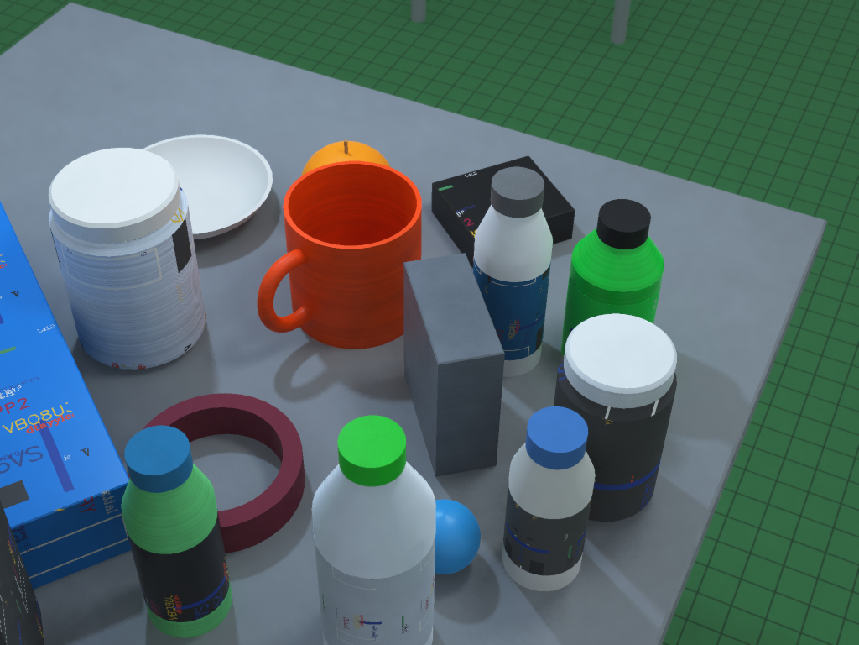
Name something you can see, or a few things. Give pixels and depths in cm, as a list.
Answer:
- box (452,364): 67.6 cm
- bottle (549,501): 63.2 cm

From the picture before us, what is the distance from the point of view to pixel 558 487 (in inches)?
24.77

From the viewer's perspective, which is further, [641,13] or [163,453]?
[641,13]

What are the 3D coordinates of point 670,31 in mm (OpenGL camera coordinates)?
(455, 549, -2402)

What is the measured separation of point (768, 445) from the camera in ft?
5.510

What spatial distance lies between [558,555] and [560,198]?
0.302 meters

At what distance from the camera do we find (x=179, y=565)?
24.36 inches

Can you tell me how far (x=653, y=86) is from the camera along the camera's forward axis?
2272 mm

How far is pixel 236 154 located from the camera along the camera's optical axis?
0.929m

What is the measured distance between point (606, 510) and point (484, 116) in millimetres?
1565

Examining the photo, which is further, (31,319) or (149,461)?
(31,319)

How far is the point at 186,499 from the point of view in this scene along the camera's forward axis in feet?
1.967

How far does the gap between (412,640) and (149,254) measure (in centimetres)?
27.0

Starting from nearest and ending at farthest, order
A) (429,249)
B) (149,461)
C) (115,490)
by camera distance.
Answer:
(149,461)
(115,490)
(429,249)

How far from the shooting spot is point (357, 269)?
30.15 inches

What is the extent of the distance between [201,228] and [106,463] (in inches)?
10.17

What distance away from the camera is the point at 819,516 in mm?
1597

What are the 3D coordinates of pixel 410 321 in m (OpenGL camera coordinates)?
(-0.011, 0.001, -0.740)
